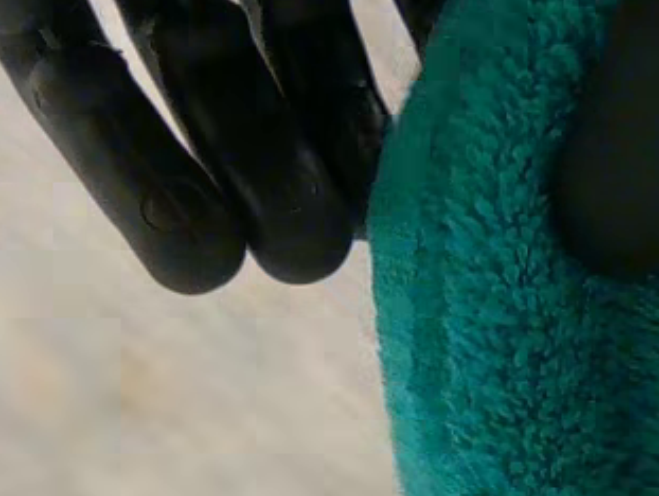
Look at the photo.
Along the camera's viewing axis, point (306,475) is 55.3 cm out.
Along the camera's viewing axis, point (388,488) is 55.5 cm out.
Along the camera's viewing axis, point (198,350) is 57.1 cm out.
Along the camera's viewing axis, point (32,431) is 55.6 cm out.
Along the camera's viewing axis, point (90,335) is 57.0 cm out.
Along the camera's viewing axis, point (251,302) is 57.9 cm out.
